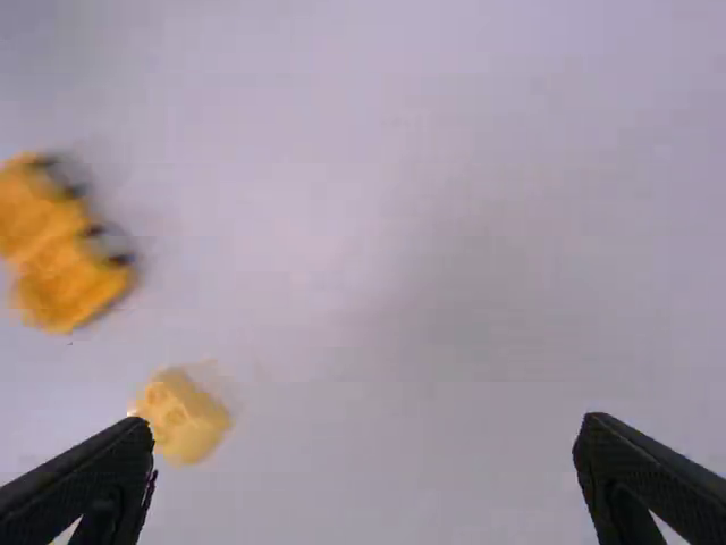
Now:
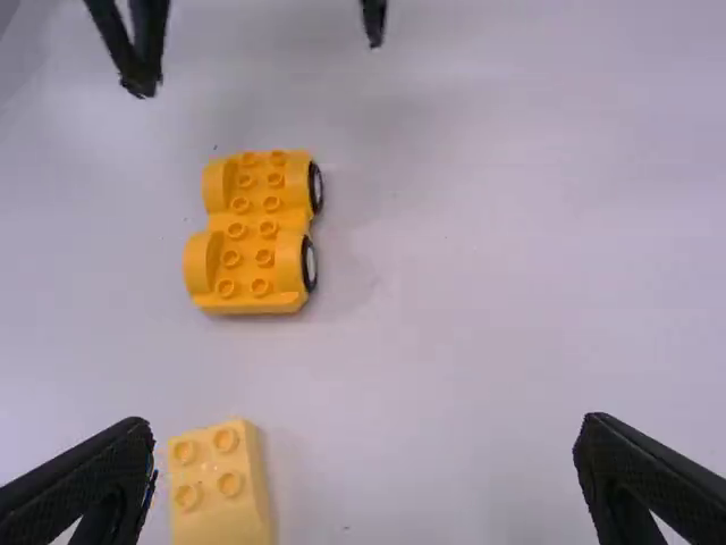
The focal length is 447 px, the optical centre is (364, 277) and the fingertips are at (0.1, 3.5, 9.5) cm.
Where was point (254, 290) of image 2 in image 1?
[89, 294]
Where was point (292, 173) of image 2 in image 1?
[32, 179]
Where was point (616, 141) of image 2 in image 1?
out of view
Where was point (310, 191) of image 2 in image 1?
[61, 183]
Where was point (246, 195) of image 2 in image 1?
[17, 229]
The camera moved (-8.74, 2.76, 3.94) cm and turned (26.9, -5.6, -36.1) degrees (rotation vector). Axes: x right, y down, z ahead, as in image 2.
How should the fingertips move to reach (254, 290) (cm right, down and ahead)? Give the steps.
In image 1: (89, 294)
Lens distortion: small
Corrected for the turn = (89, 294) rotated by (-26.9, 5.6, 36.1) degrees = (113, 340)
Parallax in x = 113 - 254 = -141 px
Pixels from centre = 113 - 364 = -251 px
Depth = (focal length * move right - pixels from centre * move ahead) / parallax = (447 * (-8.74) - (-251) * 3.94) / (-141) = (-3906.78 - (-988.94)) / (-141) = -2917.84 / (-141) = 20.7 cm
Right of the camera = (x - centre x) * depth / focal length = (254 - 364) * 20.7 / 447 = -5.1 cm
Down from the camera = (y - centre y) * depth / focal length = (290 - 277) * 20.7 / 447 = 0.6 cm
From the fingertips = (right, down, depth) - fingertips = (-5.1, 0.6, 20.7) - (0.1, 3.5, 9.5) = (-5.2, -2.9, 11.2) cm
Is that point where the fingertips would close? no
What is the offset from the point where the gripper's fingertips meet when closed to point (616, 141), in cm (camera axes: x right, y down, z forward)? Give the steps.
In image 1: out of view, so can't triangulate
Depth by eye ≈ 25.5 cm
Right of the camera ≈ 14.6 cm
Down from the camera ≈ -7.9 cm
From the fingertips = (right, down, depth) - fingertips = (14.6, -7.9, 25.5) - (0.1, 3.5, 9.5) = (14.5, -11.4, 16.0) cm
Is that point where the fingertips would close? no
